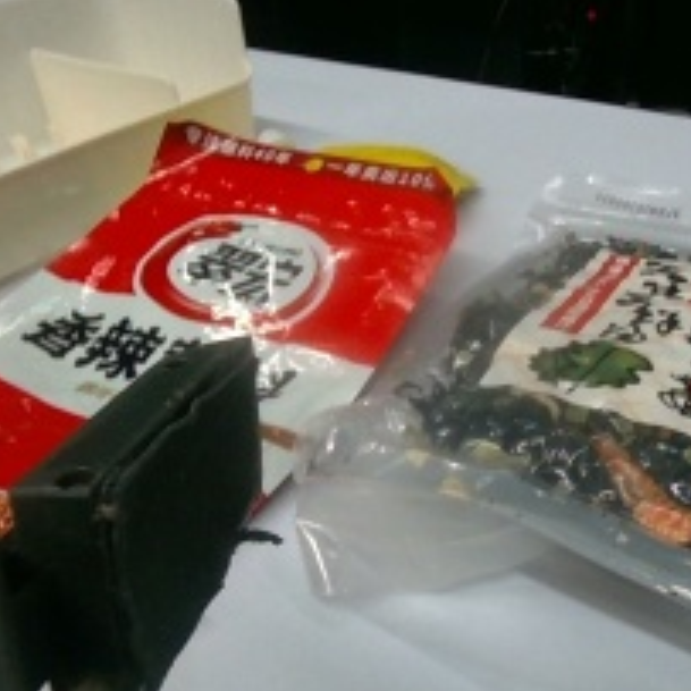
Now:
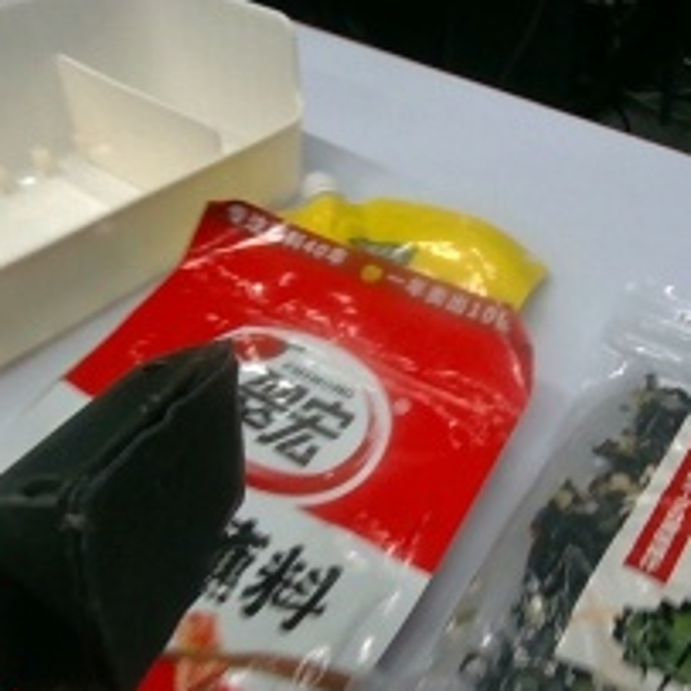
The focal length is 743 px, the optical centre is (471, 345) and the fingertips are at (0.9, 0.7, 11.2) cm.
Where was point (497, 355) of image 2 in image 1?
[426, 209]
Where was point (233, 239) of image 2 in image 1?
[191, 155]
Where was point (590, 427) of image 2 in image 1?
[515, 265]
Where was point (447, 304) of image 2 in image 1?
[380, 177]
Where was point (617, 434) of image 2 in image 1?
[539, 266]
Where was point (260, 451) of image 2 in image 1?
[222, 299]
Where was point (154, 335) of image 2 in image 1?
[125, 233]
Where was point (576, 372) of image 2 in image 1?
[506, 241]
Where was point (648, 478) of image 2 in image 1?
[564, 283]
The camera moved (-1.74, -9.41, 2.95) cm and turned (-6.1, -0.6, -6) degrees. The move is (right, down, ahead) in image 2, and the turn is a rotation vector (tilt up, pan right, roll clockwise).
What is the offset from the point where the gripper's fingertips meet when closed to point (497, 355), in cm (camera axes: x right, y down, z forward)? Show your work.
Match in image 1: (426, 209)
Lens distortion: small
With the camera's turn undone = (426, 209) rotated by (6.1, 0.6, 6) degrees = (452, 122)
Disparity in y = 122 - 355 = -233 px
Pixels from centre = 122 - 345 = -223 px
Depth = (focal length * move down - pixels from centre * move ahead) / disparity = (743 * (-9.41) - (-223) * 2.95) / (-233) = (-6991.63 - (-657.85)) / (-233) = -6333.78 / (-233) = 27.2 cm
Right of the camera = (x - centre x) * depth / focal length = (497 - 471) * 27.2 / 743 = 1.0 cm
Down from the camera = (y - centre y) * depth / focal length = (355 - 345) * 27.2 / 743 = 0.4 cm
Offset = (right, down, depth) - fingertips = (1.0, 0.4, 27.2) - (0.9, 0.7, 11.2) = (0.1, -0.3, 16.0) cm
If I closed now, would that point be between the fingertips? no
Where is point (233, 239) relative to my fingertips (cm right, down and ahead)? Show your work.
Match in image 1: (191, 155)
Lens distortion: small
With the camera's turn undone = (191, 155) rotated by (6.1, 0.6, 6) degrees = (216, 40)
Disparity in y = 40 - 239 = -199 px
Pixels from centre = 40 - 345 = -305 px
Depth = (focal length * move down - pixels from centre * move ahead) / disparity = (743 * (-9.41) - (-305) * 2.95) / (-199) = (-6991.63 - (-899.75)) / (-199) = -6091.88 / (-199) = 30.6 cm
Right of the camera = (x - centre x) * depth / focal length = (233 - 471) * 30.6 / 743 = -9.8 cm
Down from the camera = (y - centre y) * depth / focal length = (239 - 345) * 30.6 / 743 = -4.4 cm
Offset = (right, down, depth) - fingertips = (-9.8, -4.4, 30.6) - (0.9, 0.7, 11.2) = (-10.7, -5.1, 19.4) cm
If I closed now, would that point be between the fingertips? no
